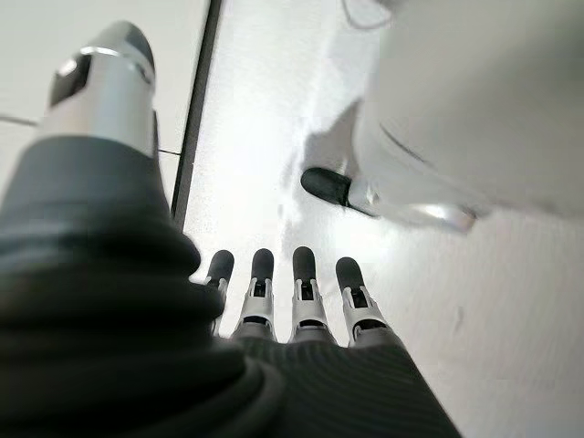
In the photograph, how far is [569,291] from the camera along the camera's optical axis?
1.725ft

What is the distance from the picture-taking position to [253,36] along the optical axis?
0.602 m

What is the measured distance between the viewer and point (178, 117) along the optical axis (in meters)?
0.536

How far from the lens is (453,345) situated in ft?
1.871

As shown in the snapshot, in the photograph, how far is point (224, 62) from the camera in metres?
0.615

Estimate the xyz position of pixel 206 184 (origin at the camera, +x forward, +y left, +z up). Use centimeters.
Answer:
(63.0, 14.5, 3.9)

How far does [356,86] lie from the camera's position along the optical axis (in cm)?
57.7

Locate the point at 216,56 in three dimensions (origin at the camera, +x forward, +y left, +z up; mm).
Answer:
(613, 117, 308)

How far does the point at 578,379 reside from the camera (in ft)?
1.732

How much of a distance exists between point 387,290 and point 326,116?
1.235ft

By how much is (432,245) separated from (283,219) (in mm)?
296

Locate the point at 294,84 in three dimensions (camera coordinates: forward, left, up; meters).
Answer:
(0.595, -0.045, 0.243)

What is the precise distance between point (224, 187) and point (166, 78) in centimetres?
23.6

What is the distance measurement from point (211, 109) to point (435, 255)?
545 mm

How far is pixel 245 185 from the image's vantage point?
2.030 ft

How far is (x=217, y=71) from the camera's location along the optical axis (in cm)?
61.7

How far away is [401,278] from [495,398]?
0.886 ft

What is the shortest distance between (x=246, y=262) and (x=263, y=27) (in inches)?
19.29
